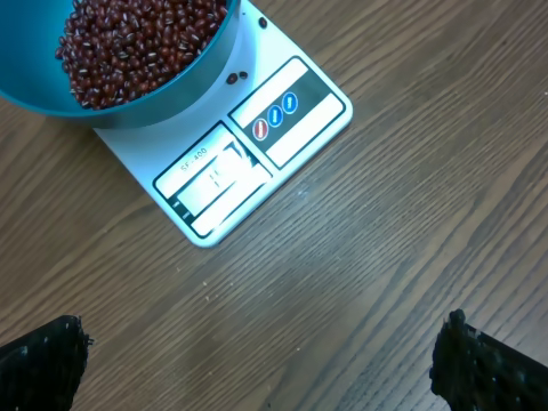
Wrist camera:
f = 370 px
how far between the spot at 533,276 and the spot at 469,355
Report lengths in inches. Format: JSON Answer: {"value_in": 8.6}
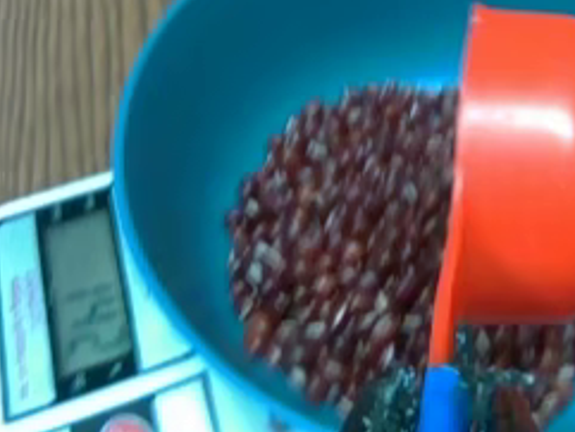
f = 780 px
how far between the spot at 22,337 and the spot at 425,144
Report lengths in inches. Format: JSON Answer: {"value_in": 5.2}
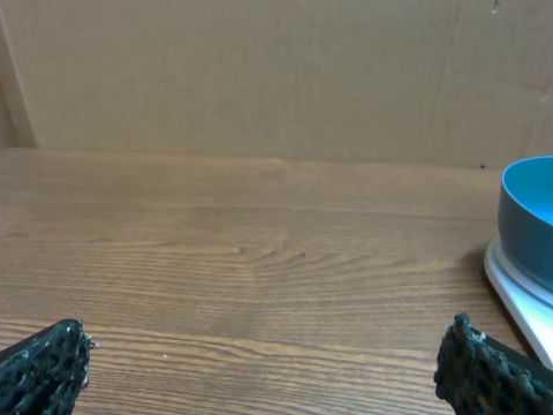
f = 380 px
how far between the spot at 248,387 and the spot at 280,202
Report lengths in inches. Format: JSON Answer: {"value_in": 10.5}
